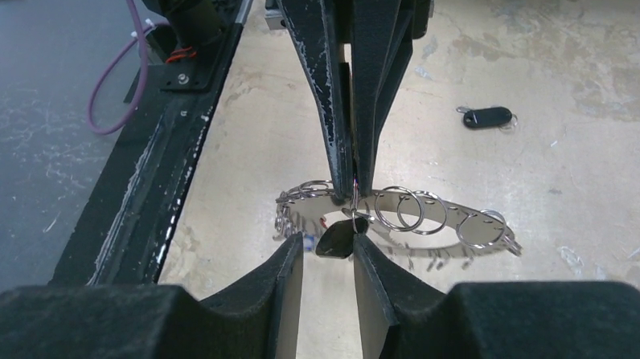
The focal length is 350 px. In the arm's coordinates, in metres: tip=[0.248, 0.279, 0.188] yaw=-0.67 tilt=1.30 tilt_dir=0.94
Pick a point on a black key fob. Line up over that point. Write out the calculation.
Black key fob: at (493, 117)
Going straight down, the gripper lands at: (331, 238)
Error right in the picture ≈ 0.148 m
Error up in the picture ≈ 0.171 m
Picture right, in the arm's axes = (cos(yaw), sin(yaw)) = (cos(-0.67), sin(-0.67)) = (0.784, -0.621)
Picture up, in the arm's axes = (-sin(yaw), cos(yaw)) = (0.621, 0.784)
Move = error right · picture right + error up · picture up = 0.148 · (0.784, -0.621) + 0.171 · (0.621, 0.784) = (0.222, 0.042) m
Goal = tip + move = (0.248, 0.279) + (0.222, 0.042) = (0.470, 0.321) m
Distance to move = √(0.222² + 0.042²) = 0.226 m
Lined up before the move (within 0.02 m)? 0.226 ≥ 0.02, so no
